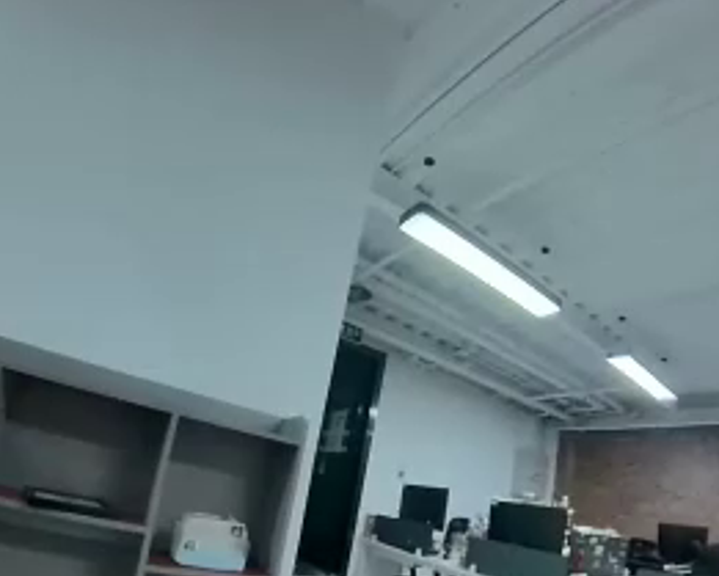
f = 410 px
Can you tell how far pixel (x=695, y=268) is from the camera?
226 cm.

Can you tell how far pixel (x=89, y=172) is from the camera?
75 cm.

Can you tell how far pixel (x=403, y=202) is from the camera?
230 cm.

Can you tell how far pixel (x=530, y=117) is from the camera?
176 cm.

